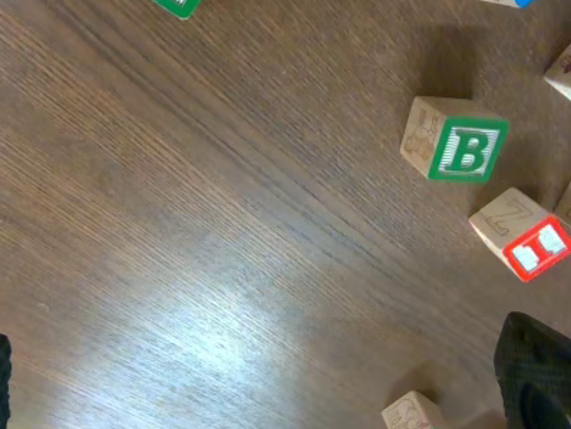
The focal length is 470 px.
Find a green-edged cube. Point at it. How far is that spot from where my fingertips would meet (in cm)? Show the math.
Where the fingertips would meet: at (233, 351), depth ≈ 9.5 cm
Green-edged cube: at (456, 132), depth ≈ 19.6 cm
Ahead = object depth - fingertip depth = 19.6 - 9.5 = 10.1 cm
Right of the fingertips ≈ 9.3 cm
Down from the fingertips ≈ -5.6 cm
Total distance = sqrt(ahead^2 + right^2 + down^2) = sqrt(10.1^2 + 9.3^2 + (-5.6)^2) = 14.8 cm
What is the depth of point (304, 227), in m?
0.248
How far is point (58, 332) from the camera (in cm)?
26.5
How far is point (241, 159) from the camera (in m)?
0.226
